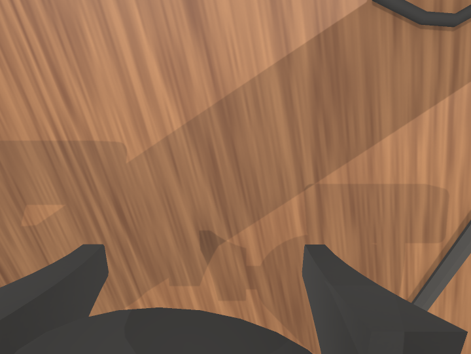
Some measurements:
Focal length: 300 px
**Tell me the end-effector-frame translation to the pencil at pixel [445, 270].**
Right 0.139 metres, down 0.052 metres, forward 0.064 metres

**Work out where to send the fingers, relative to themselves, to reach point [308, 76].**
Right 0.048 metres, up 0.059 metres, forward 0.070 metres

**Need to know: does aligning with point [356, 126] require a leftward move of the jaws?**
Nope

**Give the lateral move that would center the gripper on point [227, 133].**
Right 0.007 metres

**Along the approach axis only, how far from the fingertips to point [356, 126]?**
Approx. 0.071 metres

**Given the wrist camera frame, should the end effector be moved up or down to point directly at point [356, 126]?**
Up

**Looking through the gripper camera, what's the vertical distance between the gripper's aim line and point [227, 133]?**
Up 0.030 metres

